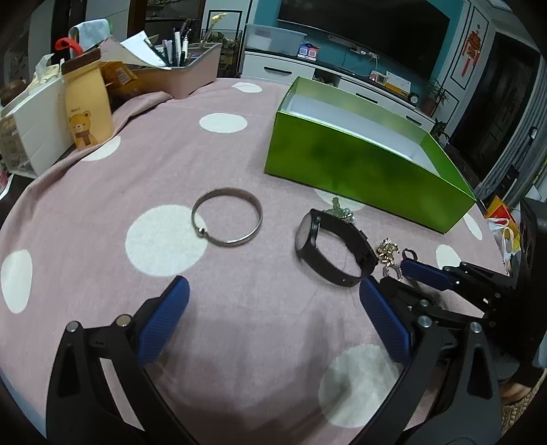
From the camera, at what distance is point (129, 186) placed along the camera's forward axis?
0.583ft

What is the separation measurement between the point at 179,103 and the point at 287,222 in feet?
0.998

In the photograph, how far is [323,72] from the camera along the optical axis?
151.4cm

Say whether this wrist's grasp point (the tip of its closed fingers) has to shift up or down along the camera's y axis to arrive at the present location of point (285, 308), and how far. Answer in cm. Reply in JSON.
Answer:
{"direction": "down", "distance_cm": 3.1}

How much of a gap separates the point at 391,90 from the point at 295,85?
2.065m

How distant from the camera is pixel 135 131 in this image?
239mm

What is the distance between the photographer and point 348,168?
0.201 meters

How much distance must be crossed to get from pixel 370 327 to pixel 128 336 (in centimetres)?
16.2

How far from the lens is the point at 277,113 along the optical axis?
0.174 metres

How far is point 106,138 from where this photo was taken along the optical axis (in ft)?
0.705

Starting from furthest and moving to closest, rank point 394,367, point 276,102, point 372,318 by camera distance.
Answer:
point 276,102, point 394,367, point 372,318

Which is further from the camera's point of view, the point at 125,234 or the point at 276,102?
the point at 276,102

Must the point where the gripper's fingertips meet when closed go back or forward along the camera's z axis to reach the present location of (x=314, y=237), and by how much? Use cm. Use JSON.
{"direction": "forward", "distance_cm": 2.2}

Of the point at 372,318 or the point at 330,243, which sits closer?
the point at 372,318

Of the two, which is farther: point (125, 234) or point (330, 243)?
point (330, 243)

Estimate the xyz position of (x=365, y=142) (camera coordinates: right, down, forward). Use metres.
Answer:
(0.086, -0.069, 0.175)

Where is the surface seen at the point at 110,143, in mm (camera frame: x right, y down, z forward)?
(-226, -102, 213)

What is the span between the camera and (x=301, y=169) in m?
0.216

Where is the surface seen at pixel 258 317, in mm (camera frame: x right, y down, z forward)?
(-11, 68, 132)

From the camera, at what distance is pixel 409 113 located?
161.1cm

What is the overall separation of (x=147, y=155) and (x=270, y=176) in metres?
0.152

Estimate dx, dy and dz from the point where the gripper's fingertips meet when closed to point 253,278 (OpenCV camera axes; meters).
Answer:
(-0.015, 0.010, 0.020)

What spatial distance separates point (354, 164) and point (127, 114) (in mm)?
339

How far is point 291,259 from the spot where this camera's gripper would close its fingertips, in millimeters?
40

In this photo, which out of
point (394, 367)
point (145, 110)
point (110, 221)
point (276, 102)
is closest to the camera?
point (394, 367)

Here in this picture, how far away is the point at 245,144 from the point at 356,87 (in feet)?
5.960

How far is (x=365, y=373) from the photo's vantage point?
0.371ft
